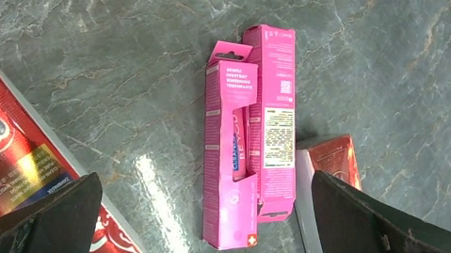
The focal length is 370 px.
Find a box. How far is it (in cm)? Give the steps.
Location: (272, 113)
Opposite edges: (268, 26), (268, 221)
Span in pixels = 221 − 26 = 195 px
True span ≈ 17.6 cm
Distance from the camera = focal length × true span / span in pixels = 370 × 17.6 / 195 = 33.4 cm
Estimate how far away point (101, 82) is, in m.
0.30
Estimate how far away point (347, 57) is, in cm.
41.7
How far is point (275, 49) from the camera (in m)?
0.33
